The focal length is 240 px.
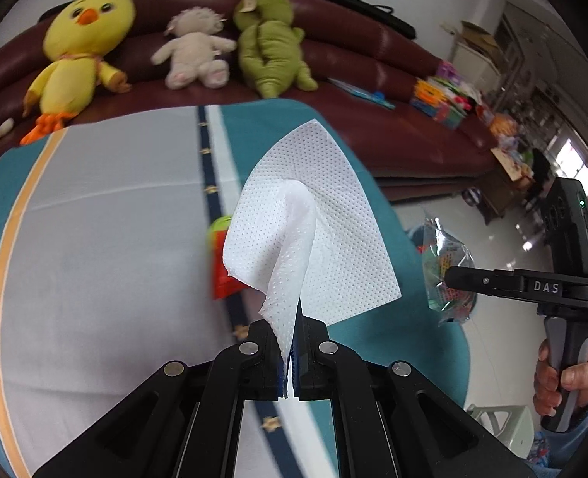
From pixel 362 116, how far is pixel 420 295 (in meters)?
0.69

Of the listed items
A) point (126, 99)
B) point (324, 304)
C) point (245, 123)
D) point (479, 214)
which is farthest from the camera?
point (479, 214)

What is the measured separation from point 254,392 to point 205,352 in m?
0.14

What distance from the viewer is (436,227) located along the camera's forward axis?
0.18m

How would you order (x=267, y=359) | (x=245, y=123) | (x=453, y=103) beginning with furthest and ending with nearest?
(x=453, y=103) → (x=245, y=123) → (x=267, y=359)

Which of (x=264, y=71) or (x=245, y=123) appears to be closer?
(x=245, y=123)

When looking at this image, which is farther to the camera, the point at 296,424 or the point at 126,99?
the point at 126,99

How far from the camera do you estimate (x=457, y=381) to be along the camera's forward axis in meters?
0.21

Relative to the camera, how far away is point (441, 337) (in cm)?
24.5

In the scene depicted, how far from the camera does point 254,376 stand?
0.223 ft

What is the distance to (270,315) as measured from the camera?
0.306 feet

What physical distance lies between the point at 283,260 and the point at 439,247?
0.14 metres

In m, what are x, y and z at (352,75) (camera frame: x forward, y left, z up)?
(0.979, -0.305, 0.829)

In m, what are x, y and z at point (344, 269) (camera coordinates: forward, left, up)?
(0.137, -0.030, -0.018)

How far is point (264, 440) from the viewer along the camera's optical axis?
14.7 cm

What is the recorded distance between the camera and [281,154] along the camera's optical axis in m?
0.13

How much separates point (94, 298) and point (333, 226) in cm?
23.2

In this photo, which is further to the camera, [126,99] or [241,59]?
[241,59]

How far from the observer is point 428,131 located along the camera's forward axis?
97.2 cm

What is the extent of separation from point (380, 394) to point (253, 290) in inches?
7.03

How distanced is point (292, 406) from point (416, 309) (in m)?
0.18

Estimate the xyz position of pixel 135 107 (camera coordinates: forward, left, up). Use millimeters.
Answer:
(452, 410, 349)

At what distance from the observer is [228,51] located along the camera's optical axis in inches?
24.12
